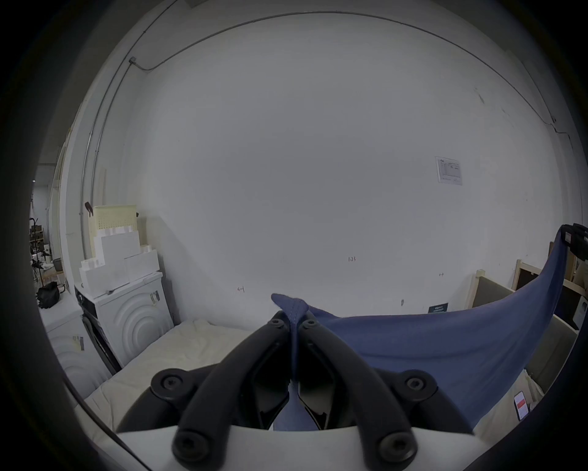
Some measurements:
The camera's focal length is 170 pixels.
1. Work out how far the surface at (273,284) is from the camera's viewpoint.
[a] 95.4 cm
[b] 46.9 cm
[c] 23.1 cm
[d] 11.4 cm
[a]
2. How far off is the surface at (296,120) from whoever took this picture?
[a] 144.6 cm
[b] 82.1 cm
[b]
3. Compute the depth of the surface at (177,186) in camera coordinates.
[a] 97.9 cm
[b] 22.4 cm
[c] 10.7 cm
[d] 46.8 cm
[a]
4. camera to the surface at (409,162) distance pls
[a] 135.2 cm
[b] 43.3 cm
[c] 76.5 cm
[c]
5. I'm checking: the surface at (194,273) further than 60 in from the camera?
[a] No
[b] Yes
[a]
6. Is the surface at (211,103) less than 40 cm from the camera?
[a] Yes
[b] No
[b]
